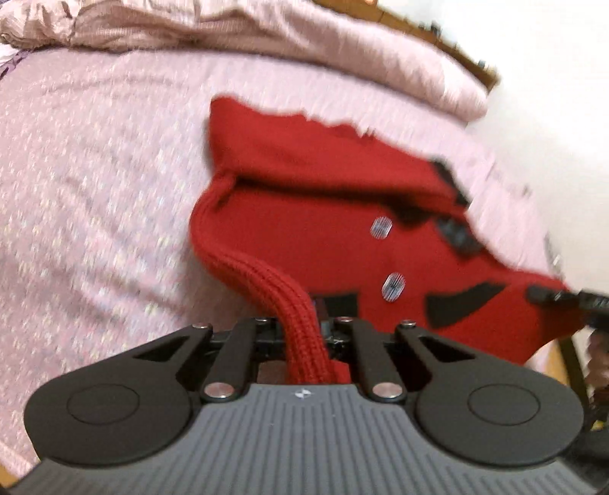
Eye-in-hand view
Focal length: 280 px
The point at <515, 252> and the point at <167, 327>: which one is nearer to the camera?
The point at <167, 327>.
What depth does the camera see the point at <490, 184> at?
60.8 cm, roughly.
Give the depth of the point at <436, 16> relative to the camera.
I'd estimate 200.0 cm.
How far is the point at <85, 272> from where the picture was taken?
Somewhere near 17.3 cm.
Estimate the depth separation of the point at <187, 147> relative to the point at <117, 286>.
Depth difference is 12.4 cm.
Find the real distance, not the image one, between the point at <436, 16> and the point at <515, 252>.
The distance is about 292.5 cm.
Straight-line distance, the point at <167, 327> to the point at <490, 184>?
approx 74.5 cm
